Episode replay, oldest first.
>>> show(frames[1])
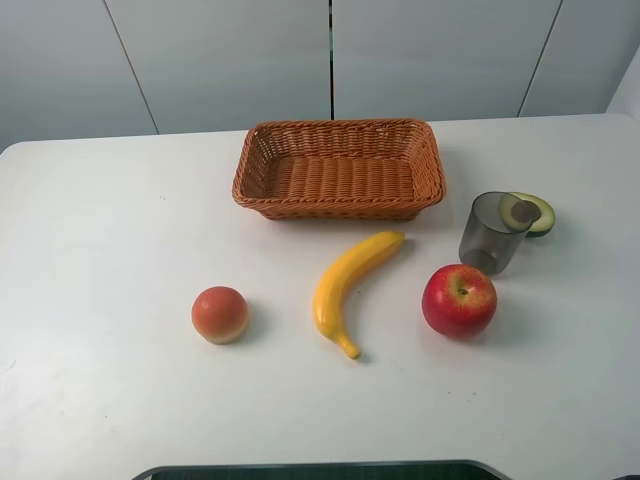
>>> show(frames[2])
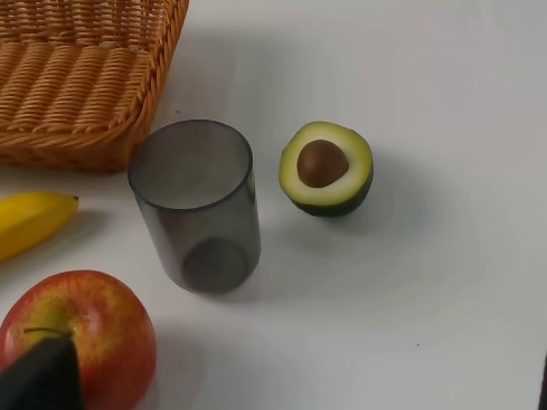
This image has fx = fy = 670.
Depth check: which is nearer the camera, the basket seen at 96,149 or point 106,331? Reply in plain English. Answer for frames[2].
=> It looks like point 106,331 is nearer.
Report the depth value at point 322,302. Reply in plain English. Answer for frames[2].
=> 42.2 centimeters or so.
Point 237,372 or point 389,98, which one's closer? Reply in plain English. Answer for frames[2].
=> Point 237,372.
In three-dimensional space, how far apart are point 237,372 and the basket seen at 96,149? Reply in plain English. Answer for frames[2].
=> That's roughly 18.7 centimeters.
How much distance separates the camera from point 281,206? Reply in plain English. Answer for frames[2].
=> Looks like 47.3 centimeters.
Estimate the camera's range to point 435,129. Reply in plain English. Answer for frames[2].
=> Roughly 51.2 centimeters.
